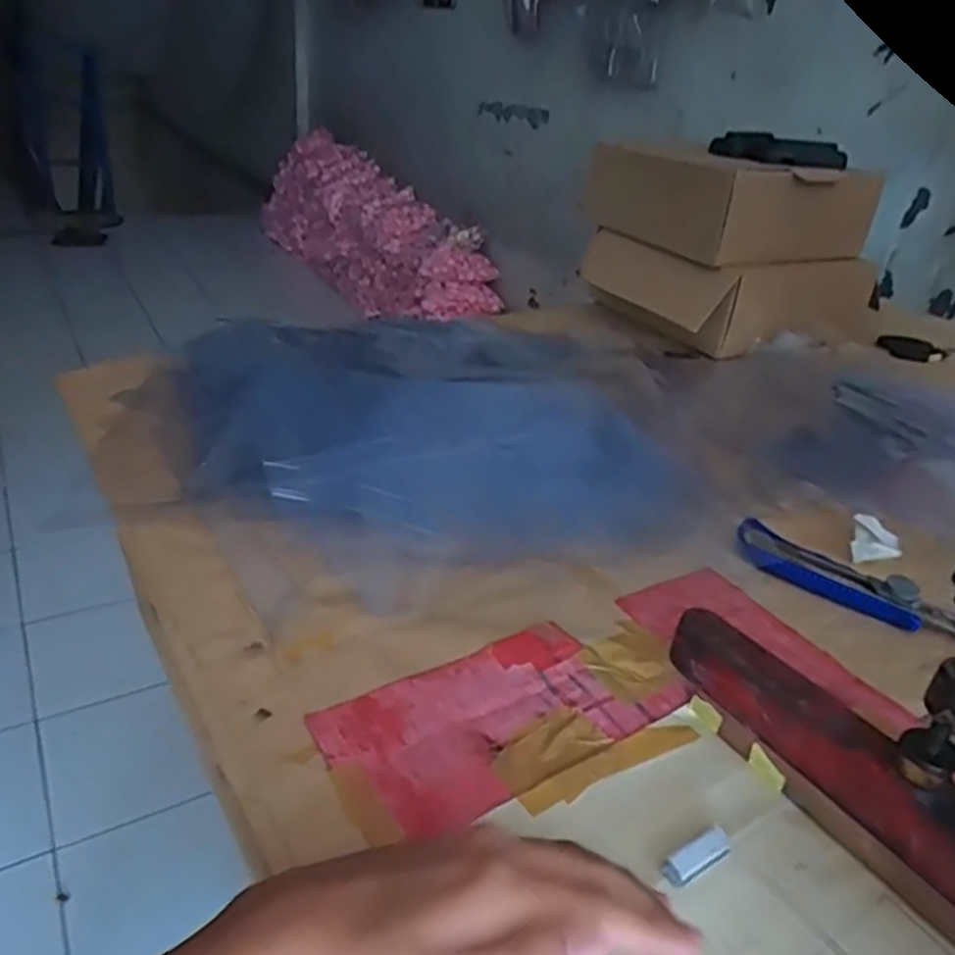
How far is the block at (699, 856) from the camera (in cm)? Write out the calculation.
Edge pixels: (665, 878), (726, 834)
Actual size ≈ 3.4 cm
Apparent size = √((726 - 665)² + (878 - 834)²) = 75 px
Focal length ≈ 790 px
Distance from the camera = focal length · actual size / apparent size = 790 · 3.4 / 75 = 35.8 cm
